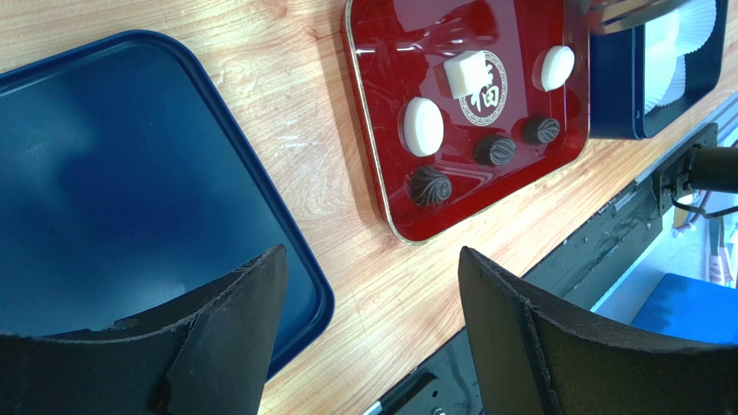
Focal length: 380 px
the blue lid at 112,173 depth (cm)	17
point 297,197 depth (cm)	22
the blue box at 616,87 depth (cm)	32
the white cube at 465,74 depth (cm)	26
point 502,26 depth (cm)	29
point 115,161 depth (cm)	17
